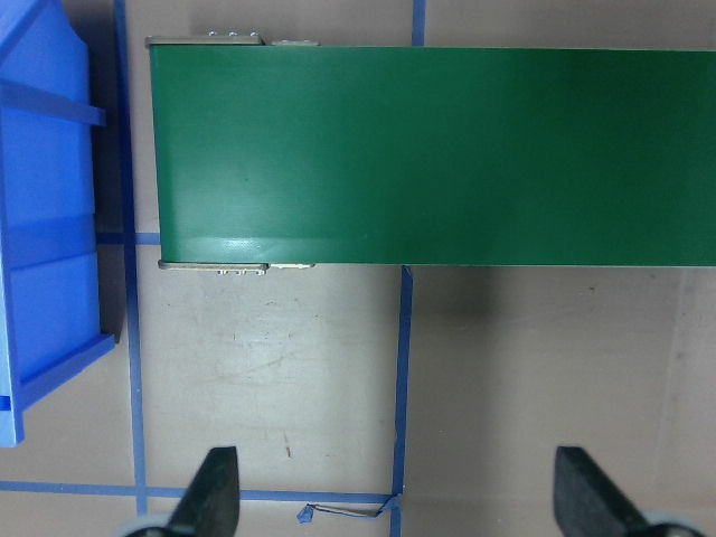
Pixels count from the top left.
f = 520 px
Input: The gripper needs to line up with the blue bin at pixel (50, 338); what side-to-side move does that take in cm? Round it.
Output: left by 24 cm
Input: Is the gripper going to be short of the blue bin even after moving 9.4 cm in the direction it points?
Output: yes
